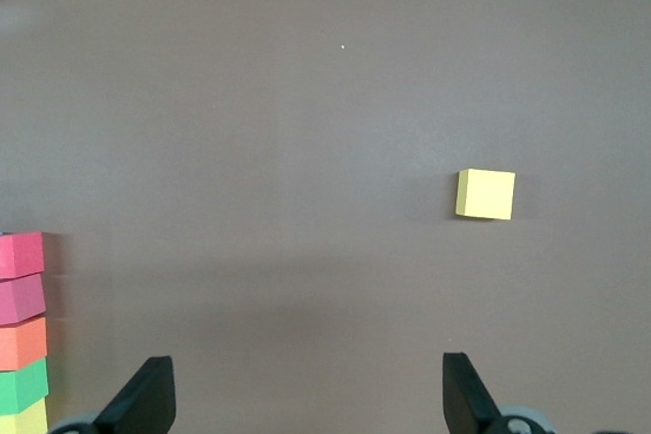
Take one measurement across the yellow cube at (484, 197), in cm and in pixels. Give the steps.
Actual size ≈ 6.3 cm
Edge pixels: (483, 218), (487, 169)
Apparent size = √((487 - 483)² + (218 - 169)²) = 49 px
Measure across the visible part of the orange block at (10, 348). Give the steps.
Actual size ≈ 6.4 cm
Edge pixels: (6, 325), (14, 369)
Apparent size = √((14 - 6)² + (369 - 325)²) = 45 px
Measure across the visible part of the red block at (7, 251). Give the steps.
Actual size ≈ 5.9 cm
Edge pixels: (6, 235), (9, 278)
Apparent size = √((9 - 6)² + (278 - 235)²) = 43 px
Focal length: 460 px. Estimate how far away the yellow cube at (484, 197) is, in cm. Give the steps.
Depth = focal length · actual size / apparent size = 460 · 6.3 / 49 = 59.1 cm
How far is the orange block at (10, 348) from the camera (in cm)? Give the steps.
Depth = focal length · actual size / apparent size = 460 · 6.4 / 45 = 65.4 cm
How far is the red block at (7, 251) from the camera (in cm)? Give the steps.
Depth = focal length · actual size / apparent size = 460 · 5.9 / 43 = 63.1 cm
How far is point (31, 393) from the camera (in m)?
0.66
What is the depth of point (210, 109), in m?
0.67
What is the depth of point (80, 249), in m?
0.69
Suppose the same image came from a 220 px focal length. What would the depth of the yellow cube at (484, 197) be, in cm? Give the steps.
Depth = focal length · actual size / apparent size = 220 · 6.3 / 49 = 28.3 cm
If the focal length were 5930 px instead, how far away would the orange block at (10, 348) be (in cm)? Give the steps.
Depth = focal length · actual size / apparent size = 5930 · 6.4 / 45 = 843.4 cm
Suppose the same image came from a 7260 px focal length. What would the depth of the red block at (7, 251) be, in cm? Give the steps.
Depth = focal length · actual size / apparent size = 7260 · 5.9 / 43 = 996.1 cm
